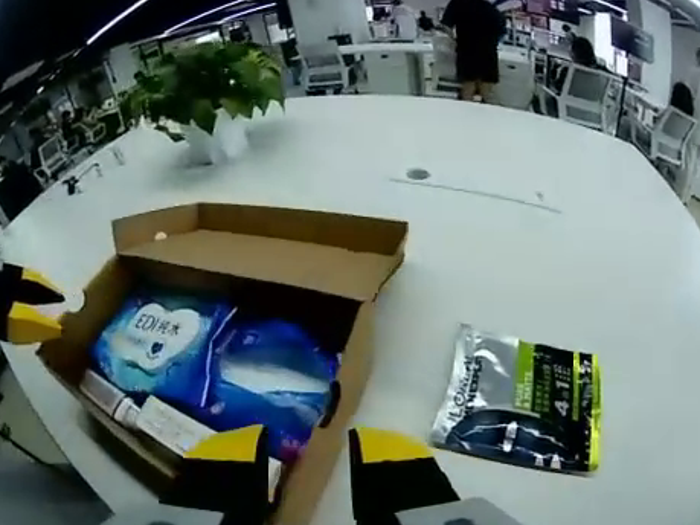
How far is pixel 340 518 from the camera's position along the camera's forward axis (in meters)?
0.178

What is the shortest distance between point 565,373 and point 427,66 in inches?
131.52

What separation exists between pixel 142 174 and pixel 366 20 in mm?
5342

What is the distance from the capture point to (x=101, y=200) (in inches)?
26.68

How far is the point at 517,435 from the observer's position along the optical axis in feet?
0.678

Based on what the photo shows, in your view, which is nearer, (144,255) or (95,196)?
(144,255)

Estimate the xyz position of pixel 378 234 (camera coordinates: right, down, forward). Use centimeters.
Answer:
(3.3, -3.2, 36.0)

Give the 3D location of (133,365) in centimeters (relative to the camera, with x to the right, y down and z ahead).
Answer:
(-20.9, 9.9, 24.9)

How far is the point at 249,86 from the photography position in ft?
1.858

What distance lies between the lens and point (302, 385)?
0.218 m

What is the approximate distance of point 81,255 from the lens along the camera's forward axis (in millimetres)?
481

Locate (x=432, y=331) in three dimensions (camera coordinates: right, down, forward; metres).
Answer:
(0.080, 0.065, 0.296)

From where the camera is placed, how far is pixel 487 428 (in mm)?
216

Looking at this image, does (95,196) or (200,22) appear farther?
(200,22)

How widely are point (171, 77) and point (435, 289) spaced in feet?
1.943

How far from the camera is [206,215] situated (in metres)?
0.426

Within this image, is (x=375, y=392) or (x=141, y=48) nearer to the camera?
(x=375, y=392)

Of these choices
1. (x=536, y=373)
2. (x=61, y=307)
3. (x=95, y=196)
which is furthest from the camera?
(x=95, y=196)

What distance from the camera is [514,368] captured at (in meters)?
0.253

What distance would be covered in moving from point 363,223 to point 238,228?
17.3 centimetres

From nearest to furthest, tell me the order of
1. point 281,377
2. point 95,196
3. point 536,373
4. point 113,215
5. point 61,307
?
point 281,377, point 536,373, point 61,307, point 113,215, point 95,196

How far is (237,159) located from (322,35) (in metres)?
5.242

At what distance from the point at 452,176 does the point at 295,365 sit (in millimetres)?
427
